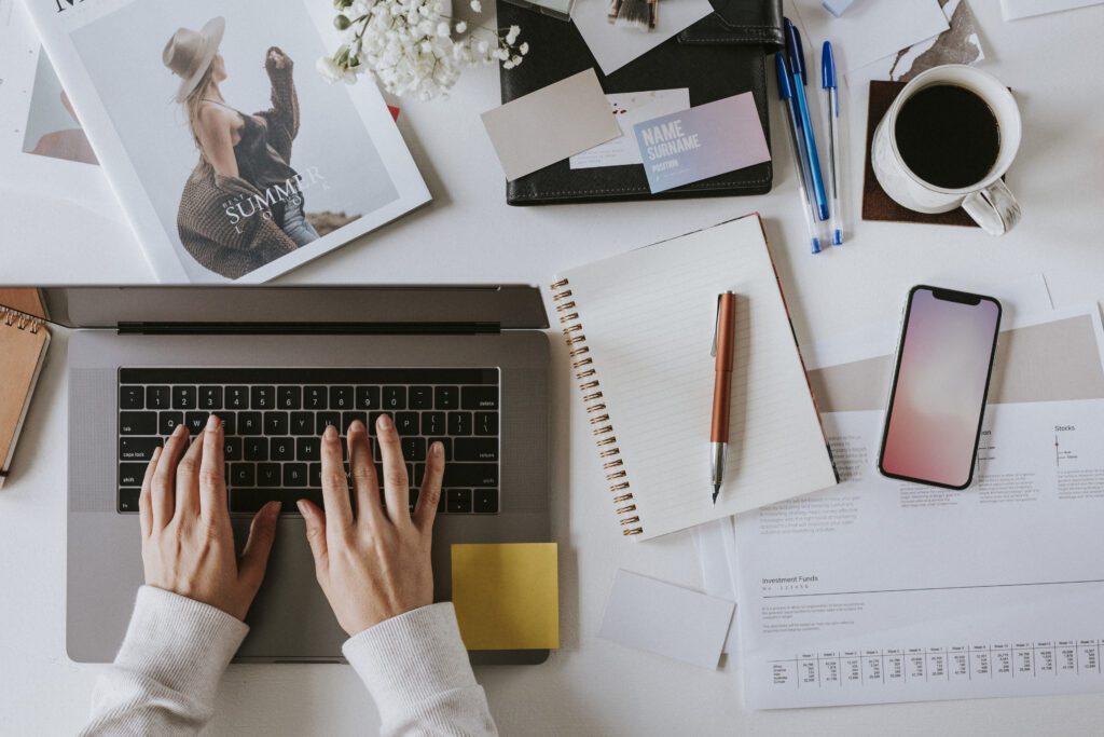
Along the viewing direction, how far away is the laptop keyboard? (in cm)
76.1 centimeters

Need depth of the laptop from the camera. (in cm)
76.2 centimeters

I want to know how far the spiral notebook seen at (674, 379) is from the camera. (in cm)
76.8 centimeters

Give me the range from the camera to the copper fountain pen seen at (722, 384). (in cm)
75.4 centimeters

Distance of the spiral notebook seen at (674, 379) relative to the laptop keyboard seen at (303, 418)? (in cm)
26.8 centimeters

